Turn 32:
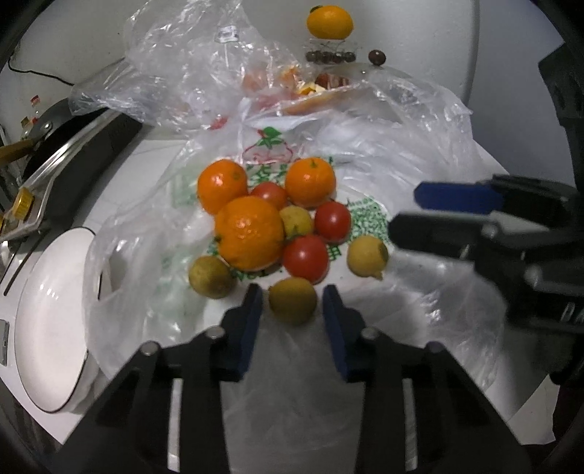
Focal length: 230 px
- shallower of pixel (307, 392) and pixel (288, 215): pixel (307, 392)
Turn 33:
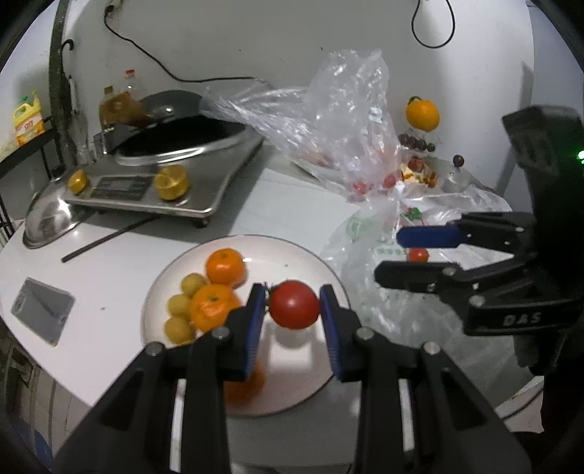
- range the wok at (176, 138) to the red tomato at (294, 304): 33.9 cm
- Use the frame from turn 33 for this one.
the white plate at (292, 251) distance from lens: 23.2 cm
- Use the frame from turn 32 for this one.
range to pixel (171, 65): 19.3 cm
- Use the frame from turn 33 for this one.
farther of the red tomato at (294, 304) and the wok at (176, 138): the wok
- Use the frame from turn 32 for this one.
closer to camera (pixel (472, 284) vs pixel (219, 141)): pixel (472, 284)
